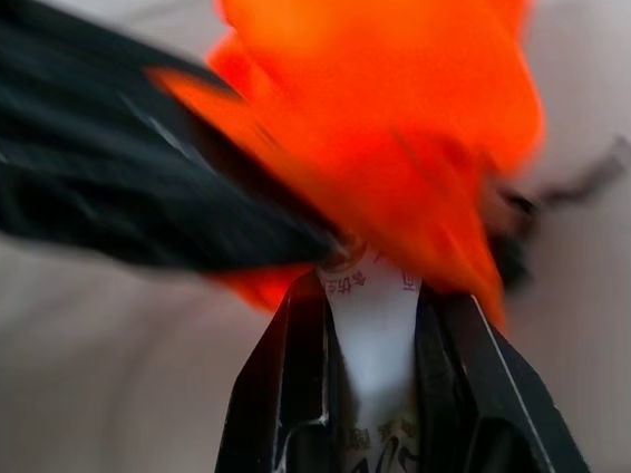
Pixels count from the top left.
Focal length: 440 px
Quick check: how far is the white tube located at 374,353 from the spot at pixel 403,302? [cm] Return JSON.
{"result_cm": 1}

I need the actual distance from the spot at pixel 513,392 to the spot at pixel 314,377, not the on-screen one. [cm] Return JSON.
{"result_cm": 3}

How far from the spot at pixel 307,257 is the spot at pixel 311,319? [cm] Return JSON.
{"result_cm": 1}

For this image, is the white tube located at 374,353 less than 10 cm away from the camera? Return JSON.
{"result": true}

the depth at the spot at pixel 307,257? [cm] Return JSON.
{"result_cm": 7}

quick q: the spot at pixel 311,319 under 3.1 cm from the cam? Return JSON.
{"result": false}

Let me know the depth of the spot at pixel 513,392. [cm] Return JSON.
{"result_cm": 6}

